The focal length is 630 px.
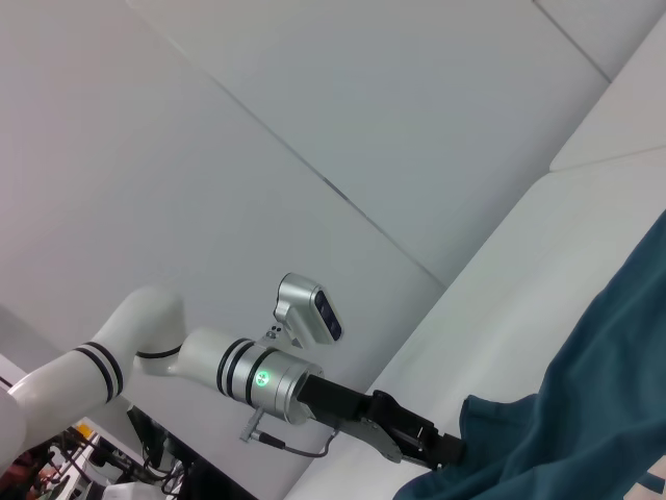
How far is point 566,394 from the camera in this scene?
0.482 m

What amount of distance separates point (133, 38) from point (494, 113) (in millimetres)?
510

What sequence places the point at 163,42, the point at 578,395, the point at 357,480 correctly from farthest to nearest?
the point at 163,42, the point at 357,480, the point at 578,395

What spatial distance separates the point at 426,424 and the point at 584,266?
23.4 centimetres

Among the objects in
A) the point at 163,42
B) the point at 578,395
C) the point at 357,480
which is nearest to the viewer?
the point at 578,395

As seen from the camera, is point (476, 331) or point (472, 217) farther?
point (472, 217)

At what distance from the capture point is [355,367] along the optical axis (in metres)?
0.940

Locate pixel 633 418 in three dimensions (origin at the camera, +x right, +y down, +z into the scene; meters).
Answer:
(0.194, 0.109, 0.419)

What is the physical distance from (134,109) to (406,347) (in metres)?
0.485

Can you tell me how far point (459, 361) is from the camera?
0.708 meters

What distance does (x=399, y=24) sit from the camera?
2.903ft

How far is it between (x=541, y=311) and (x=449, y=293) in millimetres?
250

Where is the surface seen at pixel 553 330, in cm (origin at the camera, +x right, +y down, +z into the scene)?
(20.1, 7.3, 59.5)

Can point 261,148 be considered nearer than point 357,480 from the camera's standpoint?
No

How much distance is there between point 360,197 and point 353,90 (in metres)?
0.151

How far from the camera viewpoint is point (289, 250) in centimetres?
90.6

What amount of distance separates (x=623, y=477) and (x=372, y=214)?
1.903 ft

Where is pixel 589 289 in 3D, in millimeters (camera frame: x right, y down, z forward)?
(235, 34, 594)

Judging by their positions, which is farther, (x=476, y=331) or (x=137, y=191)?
(x=137, y=191)

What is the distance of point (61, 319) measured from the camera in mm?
846

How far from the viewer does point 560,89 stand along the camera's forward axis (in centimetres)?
93.6

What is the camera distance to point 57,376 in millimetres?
567

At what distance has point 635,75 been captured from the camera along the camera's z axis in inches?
34.28
